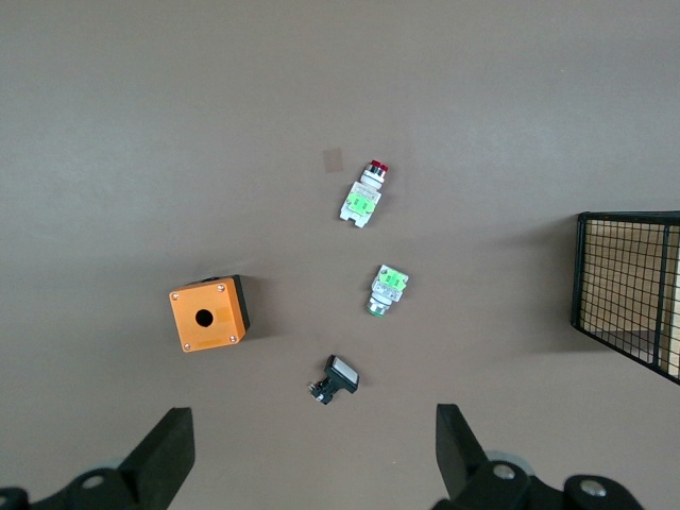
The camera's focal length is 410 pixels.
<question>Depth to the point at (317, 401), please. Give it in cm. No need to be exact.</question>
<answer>Somewhere near 58 centimeters.</answer>
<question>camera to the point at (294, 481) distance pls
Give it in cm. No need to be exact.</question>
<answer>60 centimeters.</answer>
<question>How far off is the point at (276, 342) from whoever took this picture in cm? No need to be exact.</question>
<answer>Looks like 57 centimeters.</answer>
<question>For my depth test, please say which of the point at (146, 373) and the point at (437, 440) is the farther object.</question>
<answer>The point at (146, 373) is the more distant one.</answer>
